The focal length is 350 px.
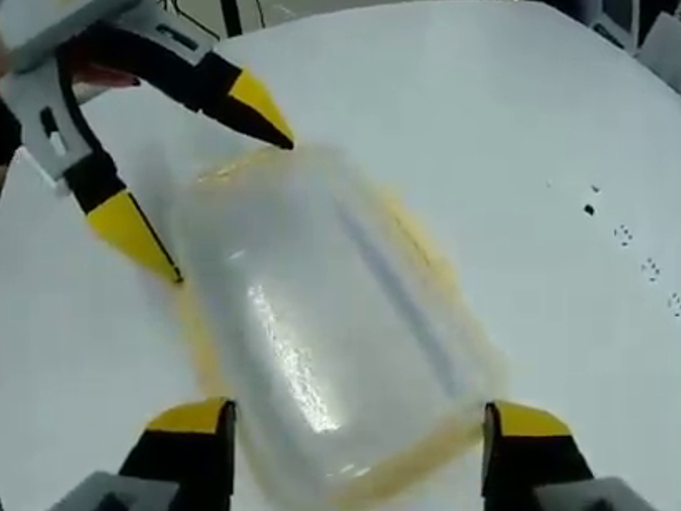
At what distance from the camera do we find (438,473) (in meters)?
0.163

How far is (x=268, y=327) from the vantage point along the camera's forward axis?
213 millimetres

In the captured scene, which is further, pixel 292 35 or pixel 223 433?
pixel 292 35

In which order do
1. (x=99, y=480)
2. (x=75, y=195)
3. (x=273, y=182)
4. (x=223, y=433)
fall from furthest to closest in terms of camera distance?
1. (x=273, y=182)
2. (x=75, y=195)
3. (x=223, y=433)
4. (x=99, y=480)

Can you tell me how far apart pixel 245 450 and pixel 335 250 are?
0.466 feet

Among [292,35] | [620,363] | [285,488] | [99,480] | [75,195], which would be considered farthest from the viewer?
[292,35]

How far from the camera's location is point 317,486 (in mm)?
163

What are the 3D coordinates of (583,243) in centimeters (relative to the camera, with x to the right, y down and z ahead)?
(19.9, -0.7, 23.9)

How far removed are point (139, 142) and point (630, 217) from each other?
510 millimetres

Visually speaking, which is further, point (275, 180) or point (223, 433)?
point (275, 180)

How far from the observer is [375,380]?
0.636ft

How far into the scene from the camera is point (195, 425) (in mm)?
87

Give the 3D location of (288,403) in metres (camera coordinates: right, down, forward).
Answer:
(-0.030, 0.084, 0.186)

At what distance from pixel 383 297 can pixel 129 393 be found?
0.183 metres

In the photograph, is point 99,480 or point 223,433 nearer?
point 99,480

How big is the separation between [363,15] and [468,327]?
0.523 meters

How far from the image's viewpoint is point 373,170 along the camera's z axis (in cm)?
28.2

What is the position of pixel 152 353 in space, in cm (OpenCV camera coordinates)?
(-12.6, 6.7, 20.4)

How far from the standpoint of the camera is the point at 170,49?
0.141 meters

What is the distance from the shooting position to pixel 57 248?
0.251 meters

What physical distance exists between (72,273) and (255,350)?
18.6 cm

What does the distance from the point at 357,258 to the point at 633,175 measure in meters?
0.331

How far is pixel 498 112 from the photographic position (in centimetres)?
33.0
